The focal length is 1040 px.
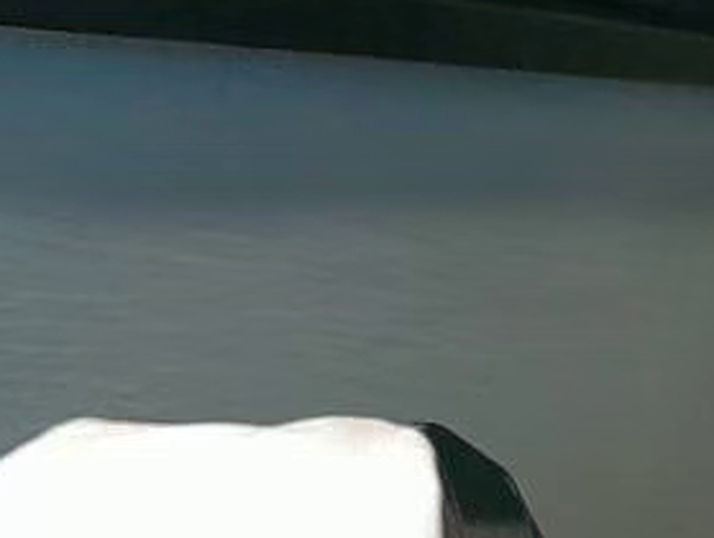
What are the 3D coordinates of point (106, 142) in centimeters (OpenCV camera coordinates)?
(-7.4, -3.7, 30.6)

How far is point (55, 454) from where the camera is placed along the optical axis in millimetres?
104

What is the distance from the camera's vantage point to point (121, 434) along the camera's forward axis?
0.106 metres

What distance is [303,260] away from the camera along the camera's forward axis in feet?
1.216

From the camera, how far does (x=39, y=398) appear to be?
30.4 cm

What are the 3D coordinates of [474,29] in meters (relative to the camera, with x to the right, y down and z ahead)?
(0.046, -0.095, 0.423)

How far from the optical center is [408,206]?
1.333ft

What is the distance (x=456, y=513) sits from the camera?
0.087m

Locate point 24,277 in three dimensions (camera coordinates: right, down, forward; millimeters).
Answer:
(-96, 3, 294)

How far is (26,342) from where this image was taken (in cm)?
29.8

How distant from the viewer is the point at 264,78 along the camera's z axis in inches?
13.68

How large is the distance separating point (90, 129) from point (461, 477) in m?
0.234

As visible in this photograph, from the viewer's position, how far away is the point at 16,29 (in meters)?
0.281
